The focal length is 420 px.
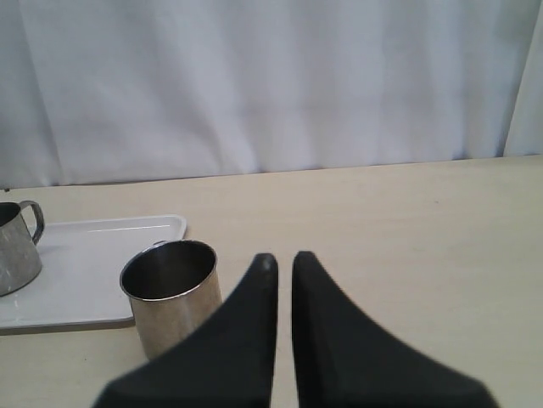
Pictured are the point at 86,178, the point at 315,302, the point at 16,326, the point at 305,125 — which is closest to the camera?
the point at 315,302

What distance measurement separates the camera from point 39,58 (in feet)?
2.136

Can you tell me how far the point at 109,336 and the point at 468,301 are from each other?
1.139ft

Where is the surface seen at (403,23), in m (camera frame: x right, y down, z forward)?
(0.190, -0.236, 0.605)

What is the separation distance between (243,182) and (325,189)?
0.139 metres

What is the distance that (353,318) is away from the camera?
80 millimetres

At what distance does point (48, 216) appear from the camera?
64.9 cm

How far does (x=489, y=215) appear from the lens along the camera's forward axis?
0.539 metres

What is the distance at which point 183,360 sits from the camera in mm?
63

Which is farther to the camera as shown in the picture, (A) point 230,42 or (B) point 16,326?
(A) point 230,42

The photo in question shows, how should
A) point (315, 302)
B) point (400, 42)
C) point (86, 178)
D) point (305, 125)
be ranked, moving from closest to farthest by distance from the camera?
point (315, 302)
point (400, 42)
point (305, 125)
point (86, 178)

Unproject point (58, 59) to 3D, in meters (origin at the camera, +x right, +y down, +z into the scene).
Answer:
(-0.328, -0.196, 0.650)

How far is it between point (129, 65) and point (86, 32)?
73mm

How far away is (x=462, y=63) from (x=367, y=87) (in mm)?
142

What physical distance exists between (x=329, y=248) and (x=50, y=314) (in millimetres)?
312

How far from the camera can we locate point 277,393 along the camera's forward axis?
331mm

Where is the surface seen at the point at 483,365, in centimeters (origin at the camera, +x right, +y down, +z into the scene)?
(17.0, 14.2, 33.8)

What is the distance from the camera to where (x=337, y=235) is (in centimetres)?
52.7

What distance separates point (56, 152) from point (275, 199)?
1.296ft

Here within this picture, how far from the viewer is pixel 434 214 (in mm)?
553

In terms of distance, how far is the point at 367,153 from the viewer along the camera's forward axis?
2.302 feet

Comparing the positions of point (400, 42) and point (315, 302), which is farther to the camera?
point (400, 42)

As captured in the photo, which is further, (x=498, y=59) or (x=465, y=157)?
(x=465, y=157)
